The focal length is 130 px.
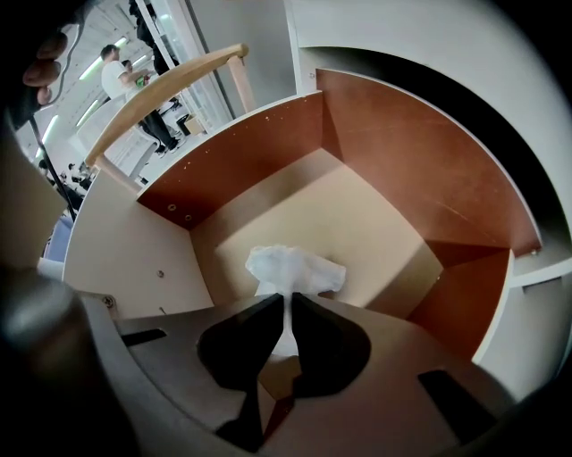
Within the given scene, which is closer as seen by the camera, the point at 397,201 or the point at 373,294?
the point at 373,294

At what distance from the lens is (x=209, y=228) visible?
0.19m

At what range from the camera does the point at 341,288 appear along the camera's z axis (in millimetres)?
136

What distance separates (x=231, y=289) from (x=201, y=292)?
3.9 cm

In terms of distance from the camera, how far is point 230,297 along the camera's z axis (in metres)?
0.15

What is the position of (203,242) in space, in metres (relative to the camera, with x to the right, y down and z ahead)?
(-0.127, 0.023, 0.185)

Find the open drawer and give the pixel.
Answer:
(267, 152)

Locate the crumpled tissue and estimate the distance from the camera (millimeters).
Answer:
(295, 267), 122 millimeters

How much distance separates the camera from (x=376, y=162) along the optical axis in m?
0.14

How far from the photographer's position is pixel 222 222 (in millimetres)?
191

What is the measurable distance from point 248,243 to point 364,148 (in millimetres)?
197

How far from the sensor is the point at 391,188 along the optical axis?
0.486 ft

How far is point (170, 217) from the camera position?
157 mm

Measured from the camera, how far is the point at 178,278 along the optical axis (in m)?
0.12

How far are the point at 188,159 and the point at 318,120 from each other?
7.32 inches

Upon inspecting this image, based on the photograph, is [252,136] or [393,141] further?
[252,136]

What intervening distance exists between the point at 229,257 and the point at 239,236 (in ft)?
0.10

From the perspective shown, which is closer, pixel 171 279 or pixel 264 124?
pixel 171 279

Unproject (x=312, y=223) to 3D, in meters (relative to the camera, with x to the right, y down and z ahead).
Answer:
(0.032, -0.005, 0.170)
